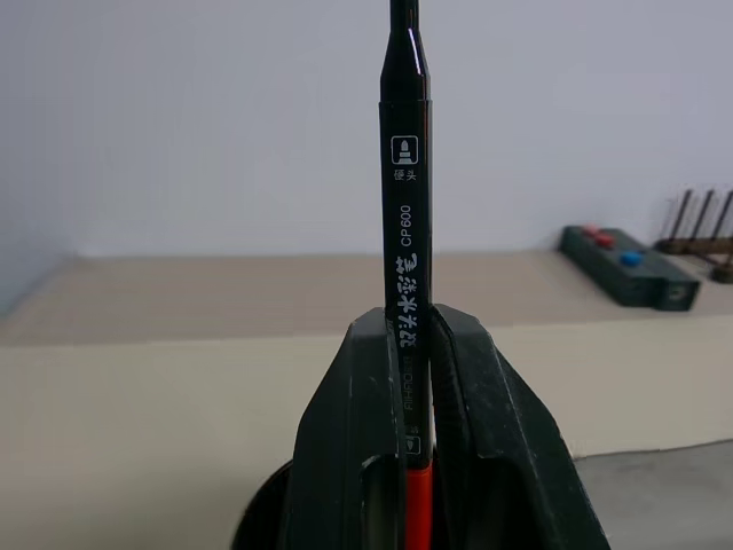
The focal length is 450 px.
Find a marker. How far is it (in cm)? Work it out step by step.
Pixel: (406, 123)
Opposite edges: (385, 275), (431, 274)
Apparent size = √((431 - 385)² + (275 - 274)²) = 46 px
Real size ≈ 1.0 cm
Depth = focal length · real size / apparent size = 450 · 1.0 / 46 = 9.8 cm
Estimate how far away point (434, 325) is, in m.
0.095
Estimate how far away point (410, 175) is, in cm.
9.5
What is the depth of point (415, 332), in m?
0.099
